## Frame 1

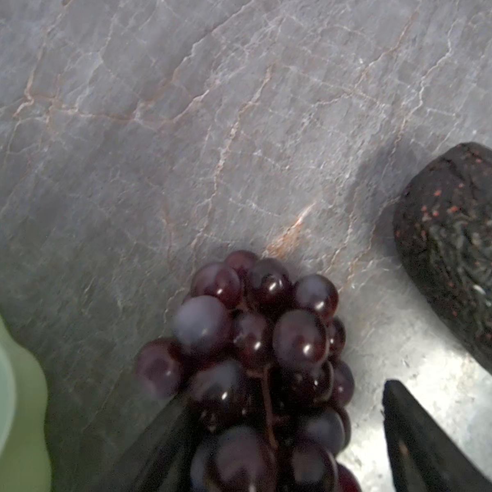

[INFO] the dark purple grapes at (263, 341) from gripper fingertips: 22 mm
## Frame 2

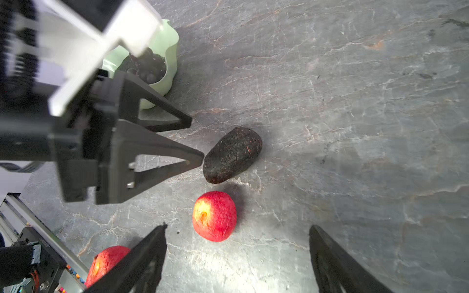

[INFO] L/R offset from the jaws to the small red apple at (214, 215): left by 22 mm
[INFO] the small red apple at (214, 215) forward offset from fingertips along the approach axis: 62 mm
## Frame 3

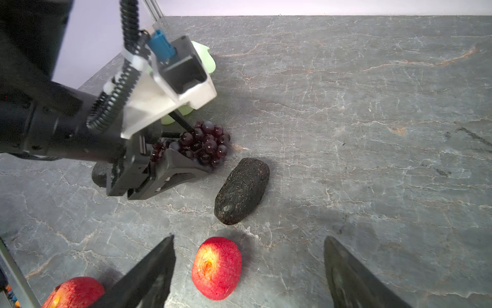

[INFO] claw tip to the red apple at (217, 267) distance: 95 mm
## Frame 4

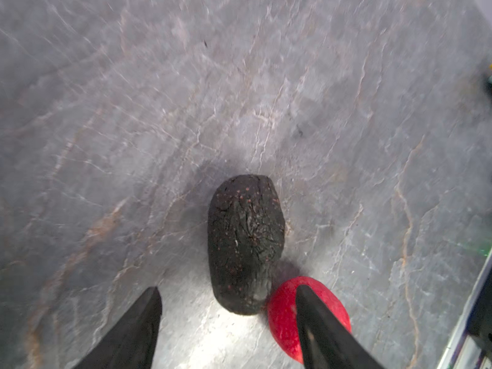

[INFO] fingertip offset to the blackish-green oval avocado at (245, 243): right by 14 mm / up by 3 mm / forward by 32 mm
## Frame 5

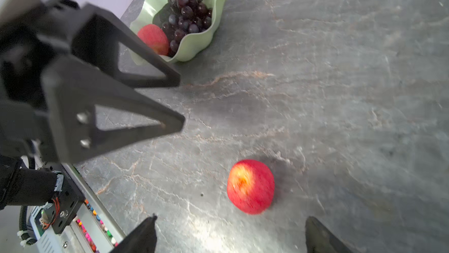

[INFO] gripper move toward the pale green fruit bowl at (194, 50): left by 60 mm / up by 65 mm / forward by 279 mm
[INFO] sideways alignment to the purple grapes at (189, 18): left by 64 mm
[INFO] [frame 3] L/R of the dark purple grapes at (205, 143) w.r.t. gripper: left
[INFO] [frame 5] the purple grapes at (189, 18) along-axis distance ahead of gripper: 278 mm
